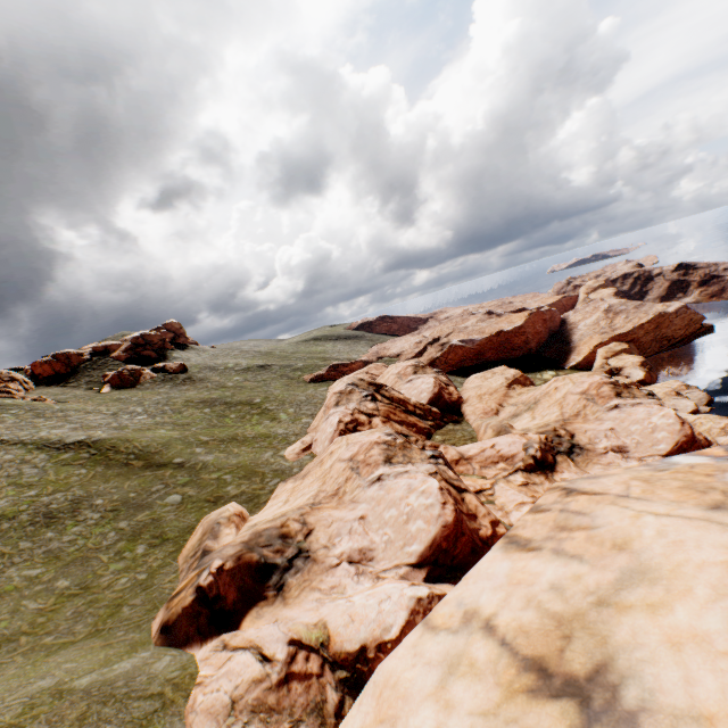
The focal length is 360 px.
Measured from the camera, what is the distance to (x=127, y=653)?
1562cm

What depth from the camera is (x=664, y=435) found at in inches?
1244

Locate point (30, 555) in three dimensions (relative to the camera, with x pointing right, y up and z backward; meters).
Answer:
(-20.77, -11.92, -22.64)

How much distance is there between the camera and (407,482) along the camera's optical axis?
72.0 feet

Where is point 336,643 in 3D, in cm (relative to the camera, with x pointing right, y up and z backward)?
(-115, -1150, -1499)

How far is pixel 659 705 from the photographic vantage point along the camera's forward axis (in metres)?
1.85

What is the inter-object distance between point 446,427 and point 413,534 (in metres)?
26.6

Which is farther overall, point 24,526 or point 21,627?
point 24,526

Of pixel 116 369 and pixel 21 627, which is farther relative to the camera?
pixel 116 369

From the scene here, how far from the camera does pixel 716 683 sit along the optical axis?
1.83 metres

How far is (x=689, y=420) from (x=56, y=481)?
2317 inches

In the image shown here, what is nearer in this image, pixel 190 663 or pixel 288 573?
pixel 190 663

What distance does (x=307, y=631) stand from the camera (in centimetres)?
1527

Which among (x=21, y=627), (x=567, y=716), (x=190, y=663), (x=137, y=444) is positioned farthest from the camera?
(x=137, y=444)

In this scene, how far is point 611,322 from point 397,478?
70.8 m

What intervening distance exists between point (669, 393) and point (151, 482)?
5845cm

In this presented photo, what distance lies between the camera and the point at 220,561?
1866 cm

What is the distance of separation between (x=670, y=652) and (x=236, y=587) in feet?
67.4

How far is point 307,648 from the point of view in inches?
574

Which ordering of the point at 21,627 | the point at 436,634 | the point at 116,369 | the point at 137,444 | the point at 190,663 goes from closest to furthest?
the point at 436,634
the point at 190,663
the point at 21,627
the point at 137,444
the point at 116,369

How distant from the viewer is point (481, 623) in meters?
3.03

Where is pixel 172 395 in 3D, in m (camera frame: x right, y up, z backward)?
(-30.67, -5.01, -58.25)

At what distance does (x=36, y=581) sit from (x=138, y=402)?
3821cm
